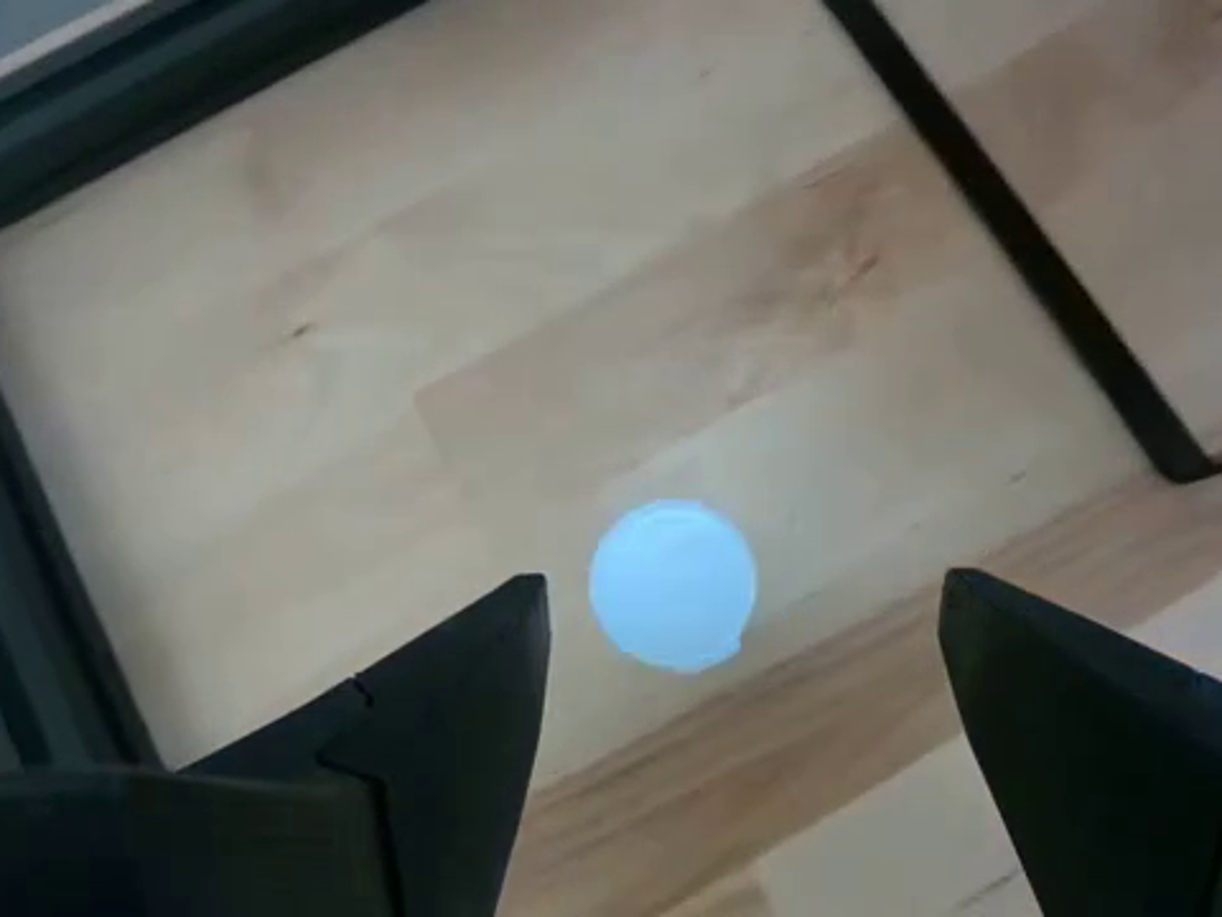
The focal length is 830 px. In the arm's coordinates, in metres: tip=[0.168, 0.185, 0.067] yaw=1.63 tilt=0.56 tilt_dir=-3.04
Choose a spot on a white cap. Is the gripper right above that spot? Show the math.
White cap: pixel (673, 584)
Where the gripper would land: (737, 614)
Offset right in the image ≈ -0.010 m
Offset up in the image ≈ 0.005 m
Image right, in the arm's axes = (cos(yaw), sin(yaw)) = (cos(1.63), sin(1.63)) = (-0.059, 0.998)
Image up, in the arm's axes = (-sin(yaw), cos(yaw)) = (-0.998, -0.059)
Move = offset right × image right + offset up × image up = -0.010 × (-0.059, 0.998) + 0.005 × (-0.998, -0.059) = (-0.004, -0.010) m
Goal = tip + move = (0.168, 0.185) + (-0.004, -0.010) = (0.164, 0.175) m
Length of the move = √((-0.004)² + (-0.010)²) = 0.011 m
Lined up (within 0.02 m)? 0.011 < 0.02, so yes
